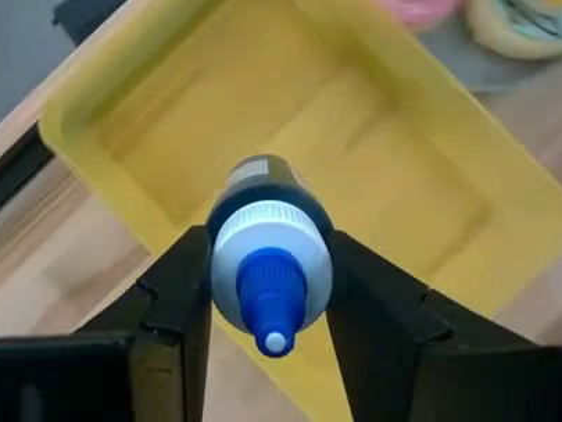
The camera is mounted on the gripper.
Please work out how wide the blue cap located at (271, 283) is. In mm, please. roughly 12 mm
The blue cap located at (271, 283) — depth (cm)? roughly 8.2 cm
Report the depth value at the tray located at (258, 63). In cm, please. roughly 31.0 cm
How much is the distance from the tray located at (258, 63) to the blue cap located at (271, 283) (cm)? roughly 24.9 cm
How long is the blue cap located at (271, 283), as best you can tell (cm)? roughly 2.0 cm
